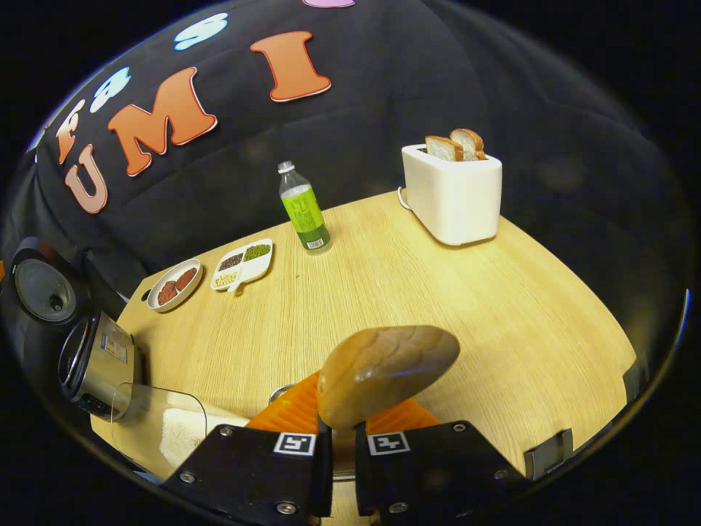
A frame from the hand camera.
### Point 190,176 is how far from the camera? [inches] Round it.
21

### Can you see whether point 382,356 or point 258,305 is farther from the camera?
point 258,305

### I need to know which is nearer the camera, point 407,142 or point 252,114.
point 252,114

